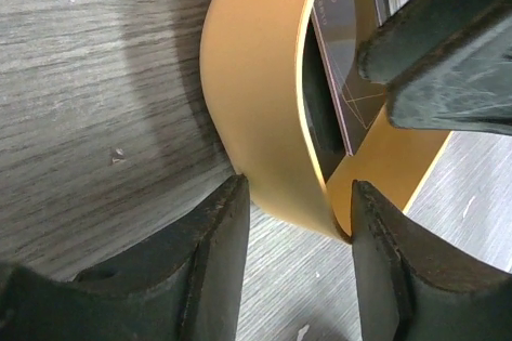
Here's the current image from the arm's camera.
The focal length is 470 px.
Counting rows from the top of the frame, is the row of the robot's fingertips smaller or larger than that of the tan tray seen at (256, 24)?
larger

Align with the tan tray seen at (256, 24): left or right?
left

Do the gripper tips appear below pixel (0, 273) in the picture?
no

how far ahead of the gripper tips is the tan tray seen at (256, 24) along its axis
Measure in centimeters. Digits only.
1.8

